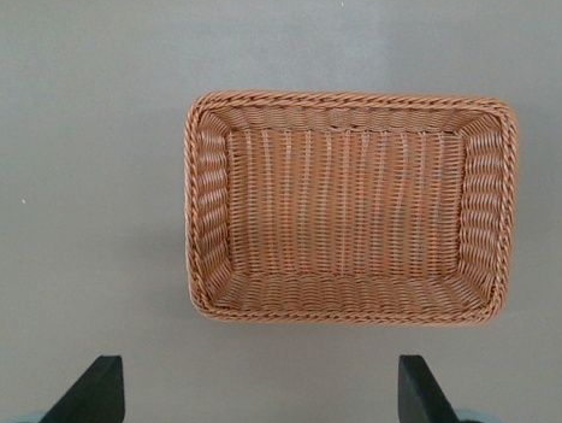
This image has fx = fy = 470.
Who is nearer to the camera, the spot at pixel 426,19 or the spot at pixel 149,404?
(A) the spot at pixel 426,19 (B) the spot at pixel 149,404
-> (A) the spot at pixel 426,19
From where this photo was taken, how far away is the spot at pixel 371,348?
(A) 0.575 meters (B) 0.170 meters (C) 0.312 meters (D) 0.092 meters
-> (A) 0.575 meters
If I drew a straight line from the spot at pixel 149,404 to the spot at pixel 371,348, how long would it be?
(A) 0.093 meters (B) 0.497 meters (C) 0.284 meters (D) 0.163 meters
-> (C) 0.284 meters
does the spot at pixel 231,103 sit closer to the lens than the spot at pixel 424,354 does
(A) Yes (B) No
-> (A) Yes
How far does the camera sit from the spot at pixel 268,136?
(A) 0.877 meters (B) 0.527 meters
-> (B) 0.527 meters
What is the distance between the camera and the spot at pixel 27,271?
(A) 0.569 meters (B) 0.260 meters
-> (A) 0.569 meters
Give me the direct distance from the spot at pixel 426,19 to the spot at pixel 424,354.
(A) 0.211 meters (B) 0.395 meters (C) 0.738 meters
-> (B) 0.395 meters
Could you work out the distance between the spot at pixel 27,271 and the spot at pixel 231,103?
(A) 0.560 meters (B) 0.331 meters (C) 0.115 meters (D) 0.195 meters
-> (B) 0.331 meters
